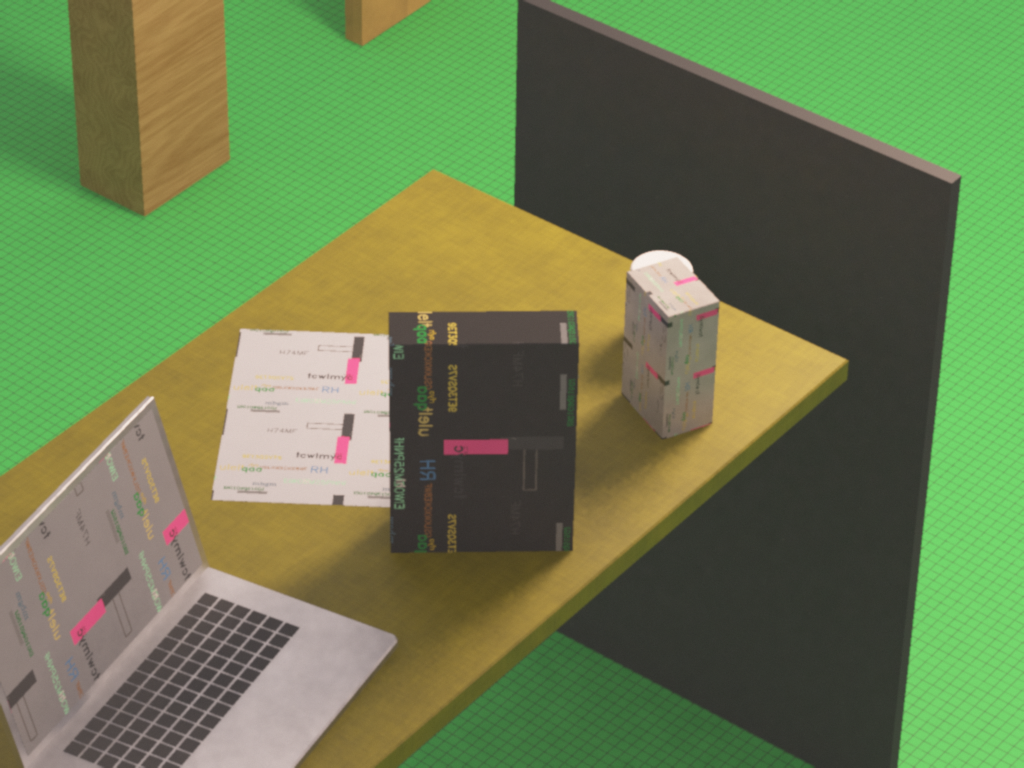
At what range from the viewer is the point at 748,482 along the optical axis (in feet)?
15.042

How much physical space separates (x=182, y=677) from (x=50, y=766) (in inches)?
6.81

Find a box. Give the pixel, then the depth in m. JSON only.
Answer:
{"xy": [482, 430], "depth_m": 3.751}

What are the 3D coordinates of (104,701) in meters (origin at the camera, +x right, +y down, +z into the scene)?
(-0.400, 0.311, 3.649)

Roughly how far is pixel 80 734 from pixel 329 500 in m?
0.437

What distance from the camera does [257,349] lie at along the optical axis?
4.116 meters

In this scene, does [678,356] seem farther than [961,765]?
No

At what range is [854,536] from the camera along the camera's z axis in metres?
4.512

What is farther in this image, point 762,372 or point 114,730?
point 762,372

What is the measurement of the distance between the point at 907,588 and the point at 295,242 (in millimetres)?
1486

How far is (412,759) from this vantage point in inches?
187.94

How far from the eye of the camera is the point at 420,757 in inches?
188.06

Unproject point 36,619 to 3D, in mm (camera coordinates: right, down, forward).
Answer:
(-456, 226, 3570)

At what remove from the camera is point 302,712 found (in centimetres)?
364.0

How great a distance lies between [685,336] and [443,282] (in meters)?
0.397

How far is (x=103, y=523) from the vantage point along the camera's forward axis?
11.976ft

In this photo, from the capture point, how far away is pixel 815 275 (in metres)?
4.334

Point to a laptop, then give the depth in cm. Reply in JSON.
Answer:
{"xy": [159, 632], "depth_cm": 372.9}

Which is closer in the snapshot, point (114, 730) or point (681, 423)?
point (114, 730)
